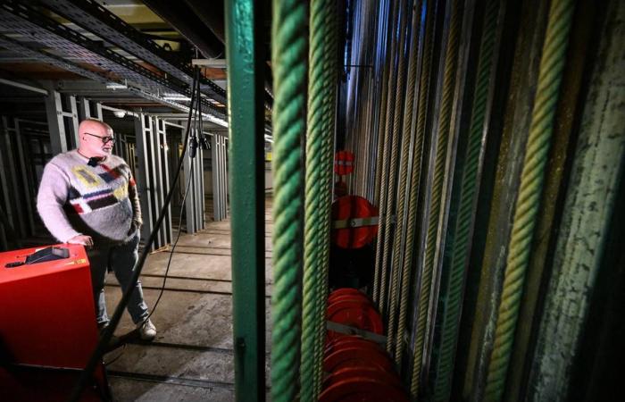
**Question:** How long is the man at (x=97, y=213) in actual size? Roughly is fine.
**Answer:** 5 feet

**Question:** How far away does the vertical metal pipe at (x=144, y=176) sit from the point where this was shot? Roughly is fine.
**Answer:** 13 feet

**Question:** Which of the man's jeans at (x=122, y=275) or the red pulley at (x=362, y=373) is the shorter distance from the camera?
**Answer:** the red pulley

**Question:** How long is the red pulley at (x=362, y=373), measured along its longest visible side? Roughly is fine.
**Answer:** 1 foot

**Question:** Find the distance between the man at (x=97, y=213) and the camera. Roughly is fine.
**Answer:** 7 feet

